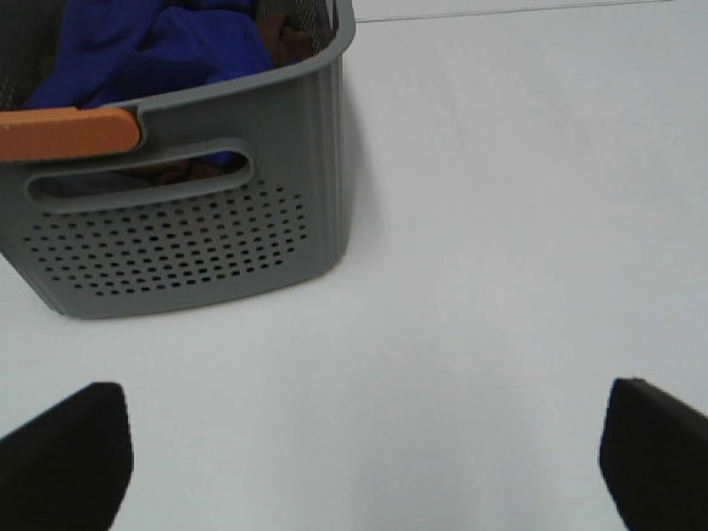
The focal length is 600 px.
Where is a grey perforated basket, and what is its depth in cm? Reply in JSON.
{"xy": [200, 233], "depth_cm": 38.2}
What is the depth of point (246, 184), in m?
0.360
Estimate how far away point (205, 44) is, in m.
0.523
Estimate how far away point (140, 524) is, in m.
0.361
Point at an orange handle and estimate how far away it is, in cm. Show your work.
Location: (53, 133)
Edge pixels: (58, 109), (60, 160)
Span in the image = √((60 - 58)² + (160 - 109)²) = 51 px
Real span ≈ 2.6 cm
Distance = focal length × real span / span in the image = 600 × 2.6 / 51 = 30.6 cm
